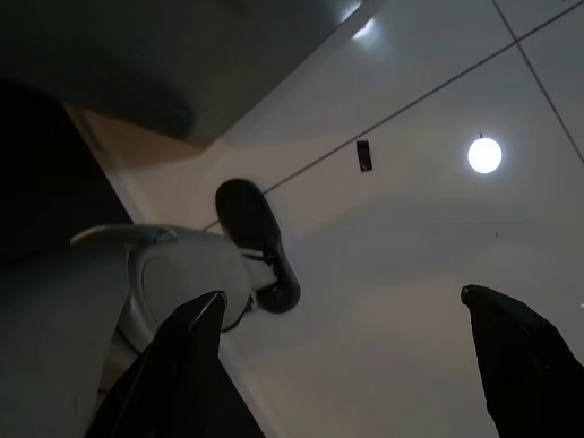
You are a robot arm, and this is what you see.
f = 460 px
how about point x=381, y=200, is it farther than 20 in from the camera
yes
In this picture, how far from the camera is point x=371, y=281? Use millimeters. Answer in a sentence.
Point x=371, y=281 has a depth from the camera of 608 mm.
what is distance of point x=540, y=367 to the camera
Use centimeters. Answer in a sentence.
The distance from the camera to point x=540, y=367 is 7.7 cm.
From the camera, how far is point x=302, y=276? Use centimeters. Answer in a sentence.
Point x=302, y=276 is at a depth of 62.6 cm.
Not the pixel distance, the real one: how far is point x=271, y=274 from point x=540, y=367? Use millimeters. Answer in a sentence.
The Euclidean distance from point x=271, y=274 to point x=540, y=367 measures 543 mm.
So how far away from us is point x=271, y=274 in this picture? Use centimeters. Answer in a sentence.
The estimated depth of point x=271, y=274 from the camera is 61.3 cm.
